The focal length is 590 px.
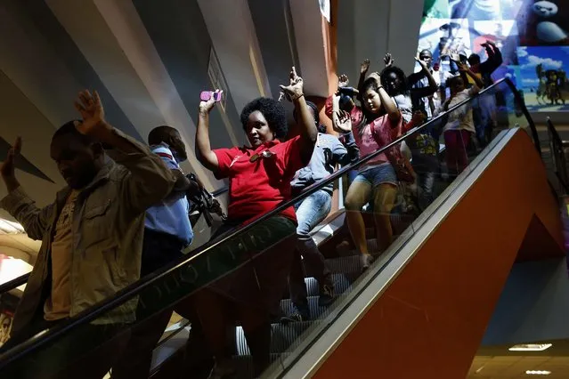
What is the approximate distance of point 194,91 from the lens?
25.7ft

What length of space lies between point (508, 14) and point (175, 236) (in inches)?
682

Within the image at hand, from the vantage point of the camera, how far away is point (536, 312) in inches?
280

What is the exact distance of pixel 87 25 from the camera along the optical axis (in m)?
5.76

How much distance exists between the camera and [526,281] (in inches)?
294

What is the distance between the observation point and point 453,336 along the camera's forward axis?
355cm

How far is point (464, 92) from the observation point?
600 centimetres

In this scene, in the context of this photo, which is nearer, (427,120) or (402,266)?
(402,266)

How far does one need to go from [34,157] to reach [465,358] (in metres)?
5.78

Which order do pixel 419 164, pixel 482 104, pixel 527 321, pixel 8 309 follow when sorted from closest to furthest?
pixel 8 309 < pixel 419 164 < pixel 482 104 < pixel 527 321

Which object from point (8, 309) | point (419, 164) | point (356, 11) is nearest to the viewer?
point (8, 309)

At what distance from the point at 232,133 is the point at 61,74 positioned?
351 centimetres

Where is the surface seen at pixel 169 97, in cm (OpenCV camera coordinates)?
(-146, -117, 754)

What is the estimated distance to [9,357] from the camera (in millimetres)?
1468

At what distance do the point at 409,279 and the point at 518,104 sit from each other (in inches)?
178

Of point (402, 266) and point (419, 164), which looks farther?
point (419, 164)

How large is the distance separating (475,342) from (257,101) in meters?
2.08

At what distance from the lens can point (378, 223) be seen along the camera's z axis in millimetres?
3400

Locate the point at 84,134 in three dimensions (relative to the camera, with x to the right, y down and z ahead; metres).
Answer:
(-0.75, -0.20, 2.21)

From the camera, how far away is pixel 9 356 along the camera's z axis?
147cm

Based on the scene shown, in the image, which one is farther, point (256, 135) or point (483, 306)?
point (483, 306)

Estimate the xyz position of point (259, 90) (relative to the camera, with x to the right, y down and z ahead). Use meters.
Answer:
(-0.36, -1.42, 8.47)

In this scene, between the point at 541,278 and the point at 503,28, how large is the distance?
12143mm
